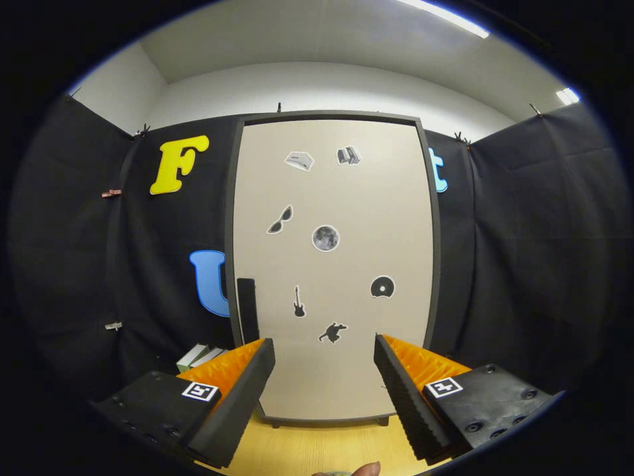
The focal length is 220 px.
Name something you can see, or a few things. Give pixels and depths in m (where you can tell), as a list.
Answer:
- person [366, 470]
- wooden tabletop [318, 449]
- dark vertical handle [247, 309]: 0.355 m

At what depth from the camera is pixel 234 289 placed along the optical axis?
361mm

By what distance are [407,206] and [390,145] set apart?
0.472 feet

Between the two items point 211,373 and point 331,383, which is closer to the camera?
point 211,373

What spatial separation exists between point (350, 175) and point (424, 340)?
390mm

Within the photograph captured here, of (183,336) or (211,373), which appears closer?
(211,373)

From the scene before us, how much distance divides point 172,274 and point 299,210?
33.21 inches

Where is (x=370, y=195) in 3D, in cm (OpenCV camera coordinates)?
(9.3, -8.7, 36.6)

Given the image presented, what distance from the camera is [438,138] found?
99.5 cm

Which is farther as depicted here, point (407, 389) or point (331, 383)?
point (331, 383)

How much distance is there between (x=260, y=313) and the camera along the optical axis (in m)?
0.357

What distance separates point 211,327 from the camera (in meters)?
0.827

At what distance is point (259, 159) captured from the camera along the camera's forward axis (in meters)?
0.376

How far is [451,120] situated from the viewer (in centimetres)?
120.9

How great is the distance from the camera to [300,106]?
112.7cm

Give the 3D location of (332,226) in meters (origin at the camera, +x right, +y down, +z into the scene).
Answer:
(0.026, -0.023, 0.364)

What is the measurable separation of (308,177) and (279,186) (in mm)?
53

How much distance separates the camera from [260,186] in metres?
0.373
